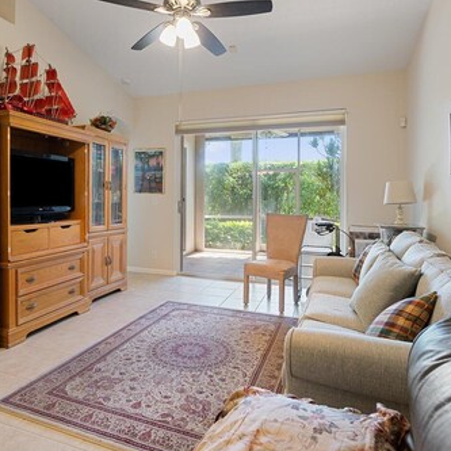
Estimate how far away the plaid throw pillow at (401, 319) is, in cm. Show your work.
Endpoints: (365, 333), (437, 293)
True size ≈ 36.7 cm
Size in pixels = √((437 - 365)² + (333 - 293)²) = 82 px
Focal length ≈ 360 px
Depth = focal length × true size / size in pixels = 360 × 36.7 / 82 = 161.1 cm
